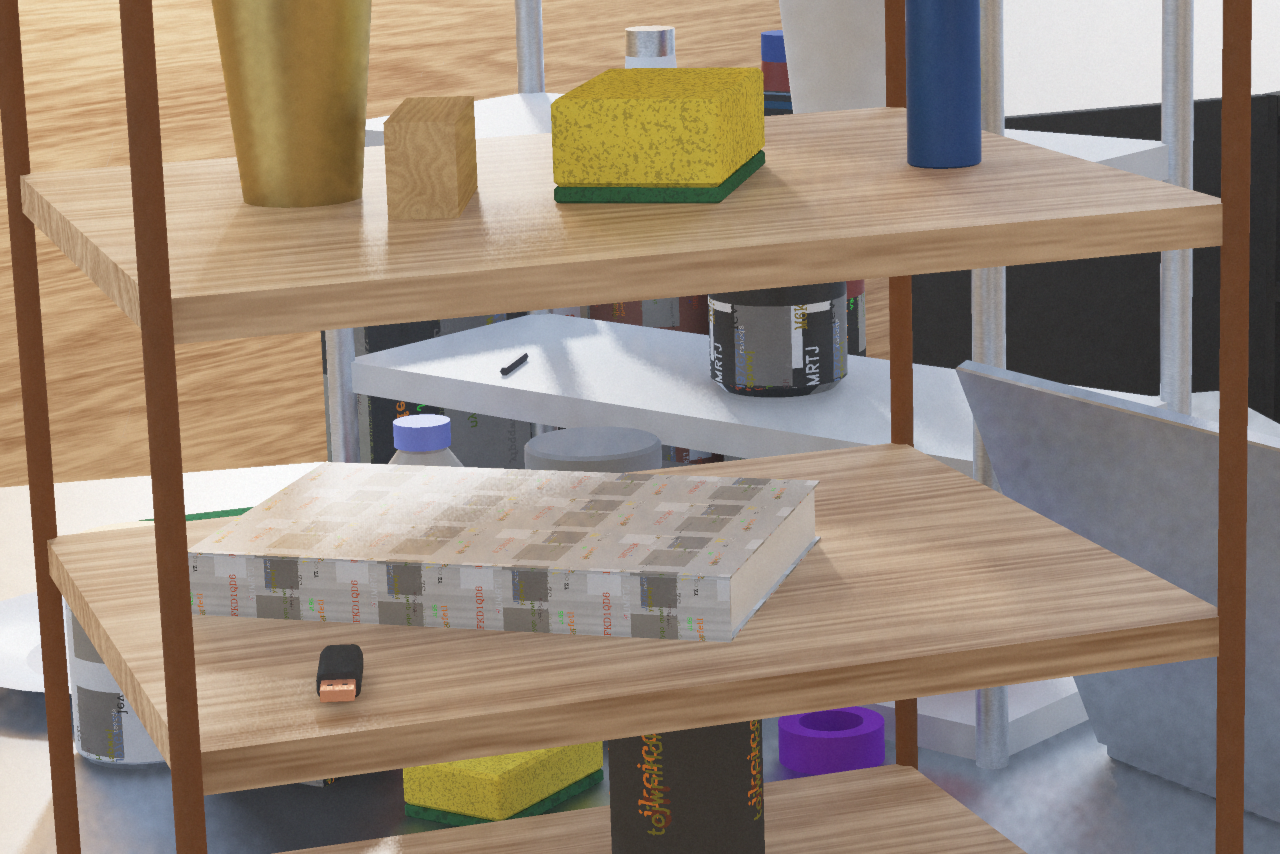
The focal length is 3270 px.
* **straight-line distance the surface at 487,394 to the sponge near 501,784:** 32 cm.
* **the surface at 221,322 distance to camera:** 107 cm.
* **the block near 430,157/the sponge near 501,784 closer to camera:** The block.
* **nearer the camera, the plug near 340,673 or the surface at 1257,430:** The plug near 340,673.
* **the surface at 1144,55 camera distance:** 519 cm.
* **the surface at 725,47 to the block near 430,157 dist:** 399 cm.
